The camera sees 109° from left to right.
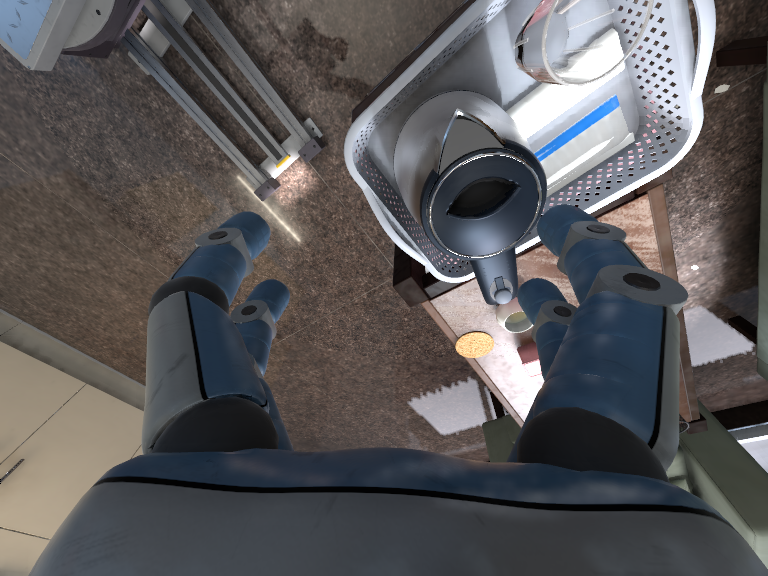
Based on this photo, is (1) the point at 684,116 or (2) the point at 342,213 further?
(2) the point at 342,213

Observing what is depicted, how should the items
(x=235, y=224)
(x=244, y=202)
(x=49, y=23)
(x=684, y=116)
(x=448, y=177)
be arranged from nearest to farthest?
(x=235, y=224) < (x=448, y=177) < (x=684, y=116) < (x=49, y=23) < (x=244, y=202)

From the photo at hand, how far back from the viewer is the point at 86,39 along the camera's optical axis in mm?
589

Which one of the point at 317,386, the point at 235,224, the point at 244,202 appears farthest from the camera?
the point at 317,386

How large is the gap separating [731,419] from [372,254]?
7.243ft

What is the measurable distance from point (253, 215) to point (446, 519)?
0.414ft

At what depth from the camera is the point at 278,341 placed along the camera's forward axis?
4.815 feet

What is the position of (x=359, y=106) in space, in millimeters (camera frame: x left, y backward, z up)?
(43, -488, 320)

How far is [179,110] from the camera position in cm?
86.7

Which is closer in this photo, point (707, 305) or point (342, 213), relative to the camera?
point (342, 213)

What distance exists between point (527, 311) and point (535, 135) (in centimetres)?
36.1

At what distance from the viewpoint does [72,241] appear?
117.4 centimetres

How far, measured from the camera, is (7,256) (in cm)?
124.0

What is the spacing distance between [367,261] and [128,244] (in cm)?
101.0

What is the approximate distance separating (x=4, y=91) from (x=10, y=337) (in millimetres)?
1272

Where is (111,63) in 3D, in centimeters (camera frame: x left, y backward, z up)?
(79.3, -80.7, 65.3)

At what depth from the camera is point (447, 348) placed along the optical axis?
1.43m

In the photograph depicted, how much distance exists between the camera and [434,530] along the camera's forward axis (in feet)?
0.09

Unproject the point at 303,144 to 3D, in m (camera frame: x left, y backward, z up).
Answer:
(0.252, -0.867, 0.449)

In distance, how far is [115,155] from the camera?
37.70 inches

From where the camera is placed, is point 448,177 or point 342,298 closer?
point 448,177

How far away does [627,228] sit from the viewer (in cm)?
53.4

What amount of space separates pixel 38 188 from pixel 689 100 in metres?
1.80
